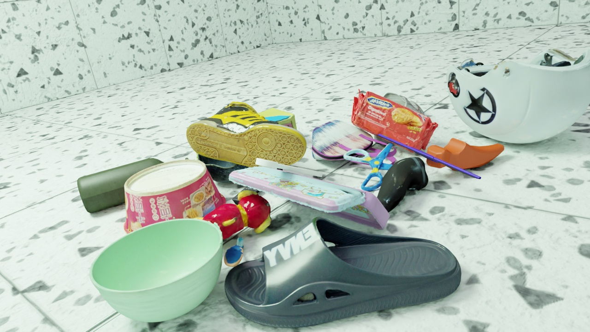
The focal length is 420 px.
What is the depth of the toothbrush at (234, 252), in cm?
54.1
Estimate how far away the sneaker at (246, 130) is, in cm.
80.6
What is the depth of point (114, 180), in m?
0.789
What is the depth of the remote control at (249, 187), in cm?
78.6
